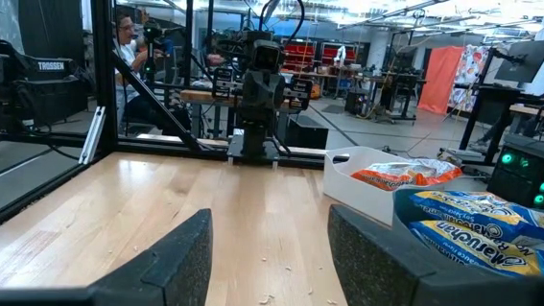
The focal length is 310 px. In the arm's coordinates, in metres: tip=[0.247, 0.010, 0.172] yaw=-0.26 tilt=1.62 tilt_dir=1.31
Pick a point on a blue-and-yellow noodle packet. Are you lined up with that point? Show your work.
Blue-and-yellow noodle packet: at (511, 259)
Going straight down, the gripper lands: below the image
Offset right in the image ≈ 0.273 m
Offset up in the image ≈ 0.169 m
Image right, in the arm's axes = (cos(yaw), sin(yaw)) = (cos(-0.26), sin(-0.26)) = (0.966, -0.257)
Image up, in the arm's axes = (-sin(yaw), cos(yaw)) = (0.257, 0.966)
Move = offset right * image right + offset up * image up = 0.273 * (0.966, -0.257) + 0.169 * (0.257, 0.966) = (0.307, 0.093) m
Goal = tip + move = (0.247, 0.010) + (0.307, 0.093) = (0.554, 0.103) m
Length of the move = sqrt(0.307^2 + 0.093^2) = 0.321 m
Lined up (within 0.02 m)? 0.321 >= 0.02, so no
